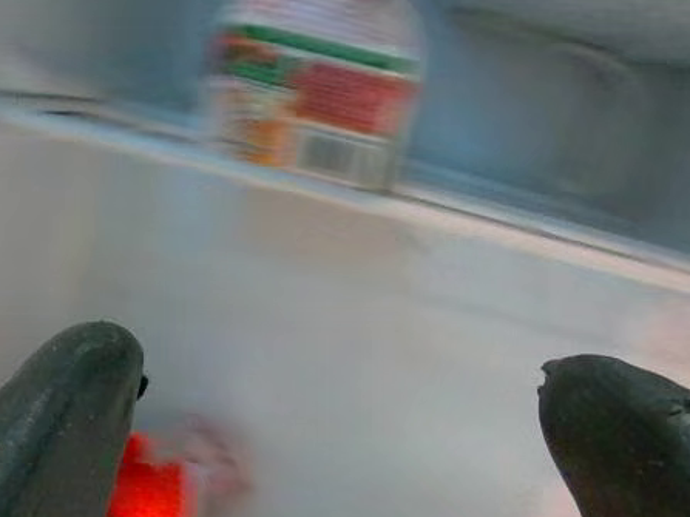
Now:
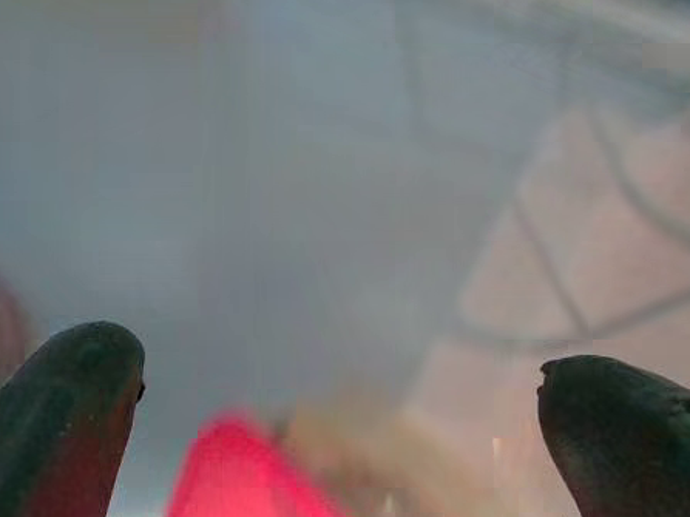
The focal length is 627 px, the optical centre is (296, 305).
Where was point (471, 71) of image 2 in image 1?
[582, 300]
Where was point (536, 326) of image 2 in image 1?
hidden
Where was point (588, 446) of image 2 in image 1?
on the gripper
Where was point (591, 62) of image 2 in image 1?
[669, 294]
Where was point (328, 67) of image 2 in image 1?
[482, 298]
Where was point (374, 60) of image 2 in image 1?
[514, 294]
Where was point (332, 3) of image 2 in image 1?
[485, 260]
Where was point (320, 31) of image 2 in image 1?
[477, 277]
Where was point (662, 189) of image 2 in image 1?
out of view
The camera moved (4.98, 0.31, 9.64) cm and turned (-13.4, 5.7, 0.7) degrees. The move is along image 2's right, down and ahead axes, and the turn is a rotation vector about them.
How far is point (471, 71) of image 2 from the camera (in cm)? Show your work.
Match in image 1: (582, 300)
Lens distortion: small
Corrected for the turn = (582, 300) rotated by (13.4, -5.7, -0.7) degrees = (516, 150)
Disparity in y = 150 − 71 = 79 px
Pixels from centre = 150 − 305 = -155 px
Depth = (focal length × move down − pixels from centre × move ahead) ÷ disparity = (627 × 0.31 − (-155) × 9.64) ÷ 79 = (194.37 − (-1494.2)) ÷ 79 = 1688.57 ÷ 79 = 21.4 cm
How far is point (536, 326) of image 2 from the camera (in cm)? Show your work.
Match in image 1: hidden, so can't triangulate
Estimated depth ≈ 26.3 cm
